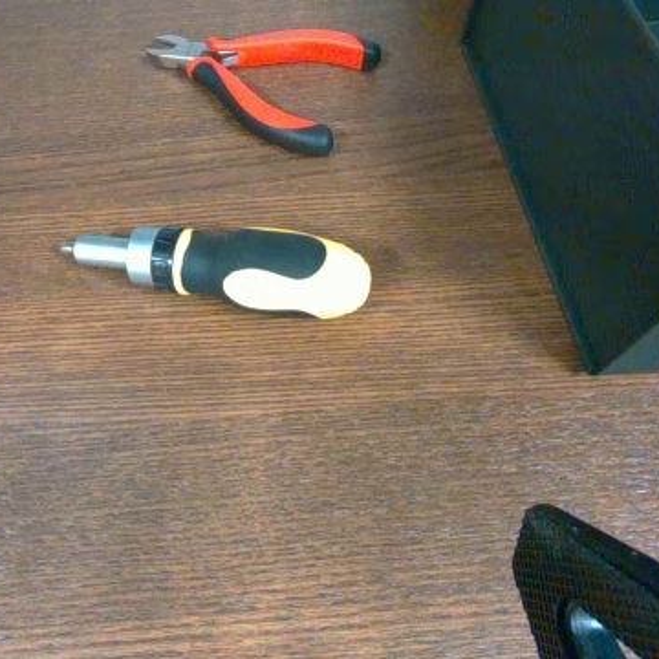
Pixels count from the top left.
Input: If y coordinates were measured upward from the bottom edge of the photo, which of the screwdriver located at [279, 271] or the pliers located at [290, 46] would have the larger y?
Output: the pliers
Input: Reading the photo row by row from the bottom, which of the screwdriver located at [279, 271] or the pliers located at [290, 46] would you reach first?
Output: the screwdriver
